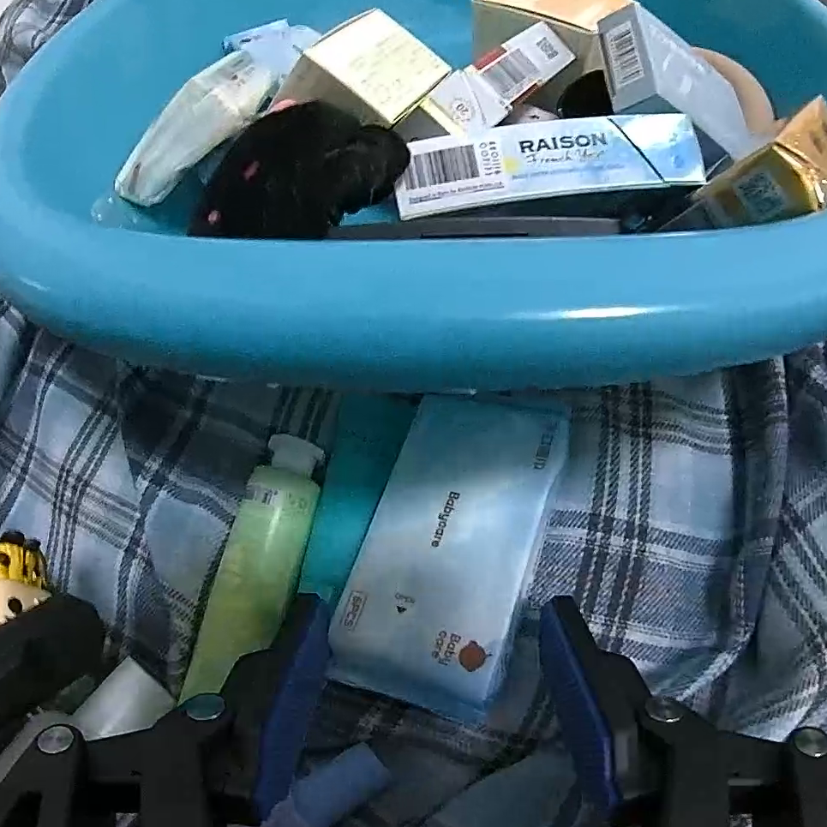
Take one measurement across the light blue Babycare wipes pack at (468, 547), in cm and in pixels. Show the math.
True span ≈ 4.0 cm
Edge pixels: (371, 519), (533, 566)
Span in pixels = √((533 − 371)² + (566 − 519)²) = 169 px
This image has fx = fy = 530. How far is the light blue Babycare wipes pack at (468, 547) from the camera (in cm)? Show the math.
Depth = focal length × true span / span in pixels = 530 × 4.0 / 169 = 12.5 cm
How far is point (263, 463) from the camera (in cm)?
15.0
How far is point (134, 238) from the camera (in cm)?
6.9
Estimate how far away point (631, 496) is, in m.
0.14
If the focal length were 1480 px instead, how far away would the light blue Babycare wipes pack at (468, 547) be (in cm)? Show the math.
Depth = focal length × true span / span in pixels = 1480 × 4.0 / 169 = 35.0 cm
